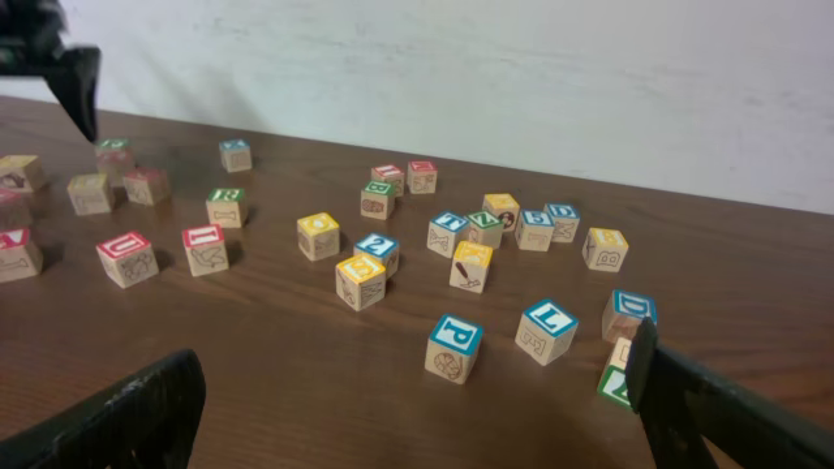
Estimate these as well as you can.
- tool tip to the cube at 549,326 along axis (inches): 7
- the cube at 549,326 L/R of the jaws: right
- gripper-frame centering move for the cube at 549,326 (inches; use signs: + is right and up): (4, -5)
